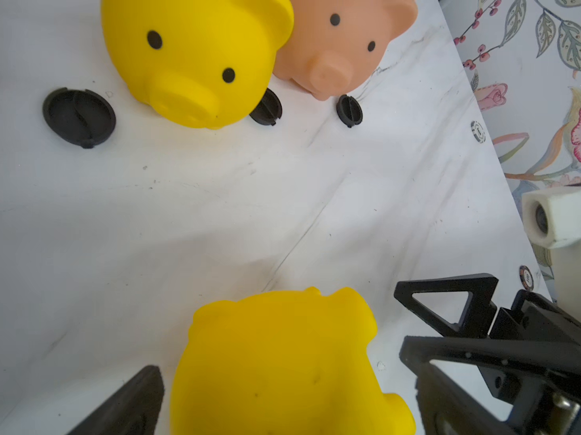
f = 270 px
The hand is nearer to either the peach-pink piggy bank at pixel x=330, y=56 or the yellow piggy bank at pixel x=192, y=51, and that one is the yellow piggy bank.
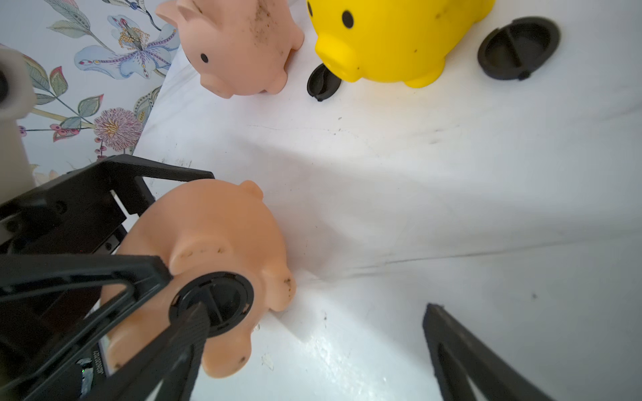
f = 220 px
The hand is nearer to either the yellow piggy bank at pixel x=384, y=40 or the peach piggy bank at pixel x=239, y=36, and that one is the yellow piggy bank.
